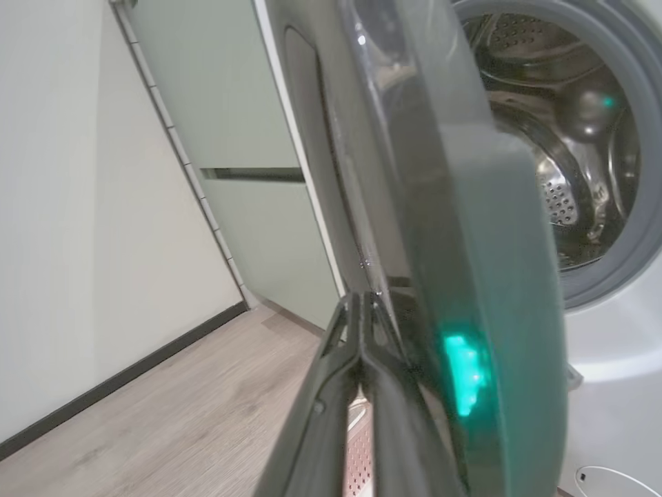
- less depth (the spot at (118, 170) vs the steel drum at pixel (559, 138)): The steel drum at pixel (559, 138)
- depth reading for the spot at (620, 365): 31.0 cm
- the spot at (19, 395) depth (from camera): 91.8 cm
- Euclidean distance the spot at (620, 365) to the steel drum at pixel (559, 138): 46.6 cm
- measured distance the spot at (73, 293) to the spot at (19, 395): 30.8 cm
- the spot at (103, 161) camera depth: 95.6 cm
